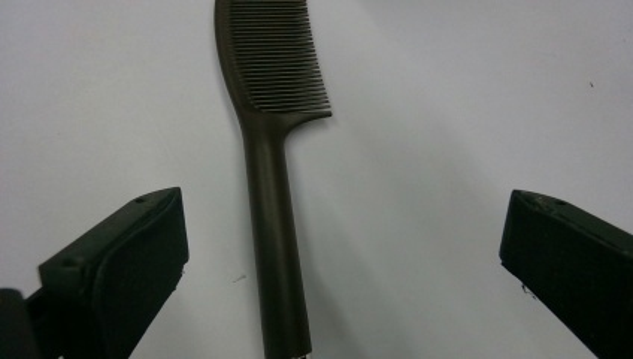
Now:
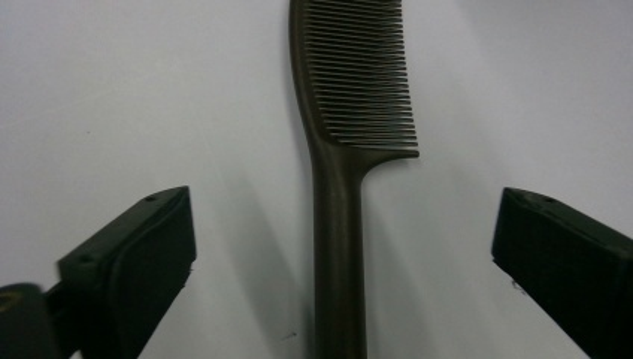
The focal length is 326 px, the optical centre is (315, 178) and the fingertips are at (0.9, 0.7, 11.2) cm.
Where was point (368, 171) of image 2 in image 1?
[288, 132]
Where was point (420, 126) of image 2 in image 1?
[333, 91]
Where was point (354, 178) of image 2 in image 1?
[277, 141]
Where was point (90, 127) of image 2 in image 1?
[60, 129]
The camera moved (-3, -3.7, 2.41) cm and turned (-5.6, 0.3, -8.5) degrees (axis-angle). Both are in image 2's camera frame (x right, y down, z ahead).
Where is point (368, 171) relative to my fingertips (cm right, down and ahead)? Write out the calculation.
Same point in image 1: (288, 132)
Lens distortion: small
Corrected for the turn = (288, 132) rotated by (5.6, -0.3, 8.5) degrees = (295, 95)
Parallax in y = 95 - 171 = -76 px
Pixels from centre = 95 - 178 = -83 px
Depth = (focal length · move down - pixels from centre · move ahead) / parallax = (326 · (-3.7) - (-83) · 2.41) / (-76) = (-1206.2 - (-200.03)) / (-76) = -1006.17 / (-76) = 13.2 cm
Right of the camera = (x - centre x) · depth / focal length = (368 - 315) · 13.2 / 326 = 2.1 cm
Down from the camera = (y - centre y) · depth / focal length = (171 - 178) · 13.2 / 326 = -0.3 cm
Offset = (right, down, depth) - fingertips = (2.1, -0.3, 13.2) - (0.9, 0.7, 11.2) = (1.2, -1.0, 2.0) cm
Between the fingers? no
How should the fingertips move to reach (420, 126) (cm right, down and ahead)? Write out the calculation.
Same point in image 1: (333, 91)
Lens distortion: small
Corrected for the turn = (333, 91) rotated by (5.6, -0.3, 8.5) degrees = (347, 60)
Parallax in x = 347 - 420 = -73 px
Pixels from centre = 347 - 315 = 32 px
Depth = (focal length · move right - pixels from centre · move ahead) / parallax = (326 · (-3) - 32 · 2.41) / (-73) = (-978 - 77.12) / (-73) = -1055.12 / (-73) = 14.5 cm
Right of the camera = (x - centre x) · depth / focal length = (420 - 315) · 14.5 / 326 = 4.7 cm
Down from the camera = (y - centre y) · depth / focal length = (126 - 178) · 14.5 / 326 = -2.3 cm
Offset = (right, down, depth) - fingertips = (4.7, -2.3, 14.5) - (0.9, 0.7, 11.2) = (3.8, -3.0, 3.3) cm
Between the fingers? no
